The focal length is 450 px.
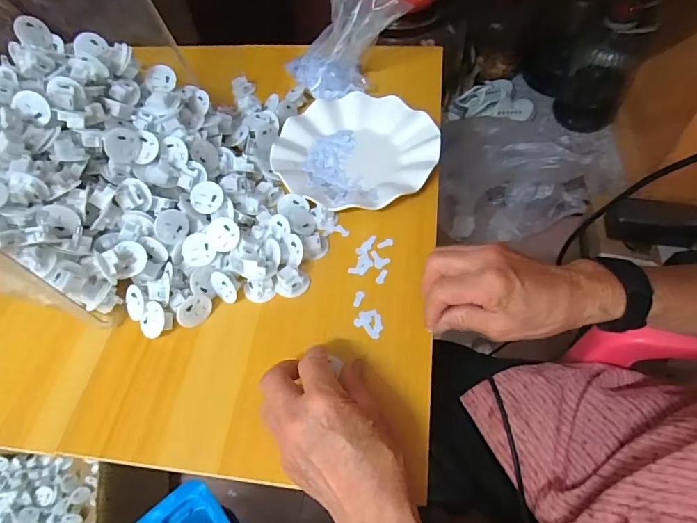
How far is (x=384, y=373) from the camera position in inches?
15.03

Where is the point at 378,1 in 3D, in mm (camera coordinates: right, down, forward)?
(35, -298, 517)

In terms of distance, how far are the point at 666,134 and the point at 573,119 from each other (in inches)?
8.38

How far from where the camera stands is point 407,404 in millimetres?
369

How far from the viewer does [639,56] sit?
1.015 m

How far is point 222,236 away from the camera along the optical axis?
43.5 centimetres

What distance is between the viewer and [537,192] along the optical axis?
1.008 meters

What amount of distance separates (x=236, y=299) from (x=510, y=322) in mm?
246

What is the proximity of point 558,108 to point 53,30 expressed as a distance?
1.229 meters

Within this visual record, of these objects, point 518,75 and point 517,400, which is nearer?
point 517,400

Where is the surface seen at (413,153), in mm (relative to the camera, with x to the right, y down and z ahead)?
(74, -123, 514)

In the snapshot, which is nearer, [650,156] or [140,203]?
[140,203]

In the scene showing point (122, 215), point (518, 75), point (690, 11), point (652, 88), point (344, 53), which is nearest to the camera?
point (122, 215)

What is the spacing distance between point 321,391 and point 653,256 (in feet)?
2.220

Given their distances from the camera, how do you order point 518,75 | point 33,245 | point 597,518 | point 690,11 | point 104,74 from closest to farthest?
point 597,518 < point 33,245 < point 104,74 < point 690,11 < point 518,75

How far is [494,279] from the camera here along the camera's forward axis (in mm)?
335

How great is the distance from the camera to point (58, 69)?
45.7cm

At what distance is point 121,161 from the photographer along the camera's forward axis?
444mm

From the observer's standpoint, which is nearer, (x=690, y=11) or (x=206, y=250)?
(x=206, y=250)

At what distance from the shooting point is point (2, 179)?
1.237 feet

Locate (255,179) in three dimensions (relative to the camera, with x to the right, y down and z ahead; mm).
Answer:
(-105, -93, 511)

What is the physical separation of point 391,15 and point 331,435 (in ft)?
1.543

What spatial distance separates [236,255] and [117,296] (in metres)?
0.116
